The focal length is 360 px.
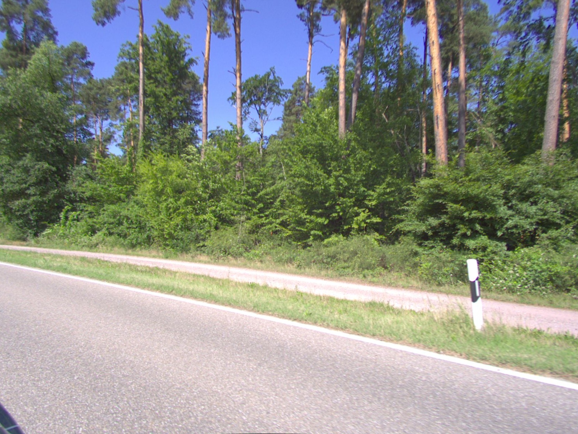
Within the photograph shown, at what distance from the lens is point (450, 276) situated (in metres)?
11.3

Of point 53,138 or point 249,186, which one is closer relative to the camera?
point 249,186

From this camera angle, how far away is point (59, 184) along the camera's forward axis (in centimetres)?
3160

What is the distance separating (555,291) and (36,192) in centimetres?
3334

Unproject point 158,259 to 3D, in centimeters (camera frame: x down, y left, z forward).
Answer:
(215, 675, 1822)

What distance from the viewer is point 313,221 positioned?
689 inches

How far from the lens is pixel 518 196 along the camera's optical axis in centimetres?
1285

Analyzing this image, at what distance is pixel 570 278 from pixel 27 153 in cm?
3593

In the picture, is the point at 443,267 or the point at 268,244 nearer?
the point at 443,267

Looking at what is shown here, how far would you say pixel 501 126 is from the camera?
91.0 ft

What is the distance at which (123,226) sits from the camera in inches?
939

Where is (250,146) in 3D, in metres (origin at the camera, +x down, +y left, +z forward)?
(-3.85, 2.18, 20.26)

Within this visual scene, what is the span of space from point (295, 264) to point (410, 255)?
448cm

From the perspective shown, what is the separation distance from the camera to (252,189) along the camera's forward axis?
20949 millimetres

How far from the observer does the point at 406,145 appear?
27677 millimetres

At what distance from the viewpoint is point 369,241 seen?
633 inches

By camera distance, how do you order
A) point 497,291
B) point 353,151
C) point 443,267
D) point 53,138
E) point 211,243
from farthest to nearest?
point 53,138
point 211,243
point 353,151
point 443,267
point 497,291

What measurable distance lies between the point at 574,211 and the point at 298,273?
9.51 m

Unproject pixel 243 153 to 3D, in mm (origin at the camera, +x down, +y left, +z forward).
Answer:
(-3561, 2647, 20607)

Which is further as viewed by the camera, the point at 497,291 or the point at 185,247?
the point at 185,247

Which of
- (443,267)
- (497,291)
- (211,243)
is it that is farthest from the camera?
(211,243)

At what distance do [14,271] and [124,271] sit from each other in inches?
126

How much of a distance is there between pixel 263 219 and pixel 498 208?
11309 mm
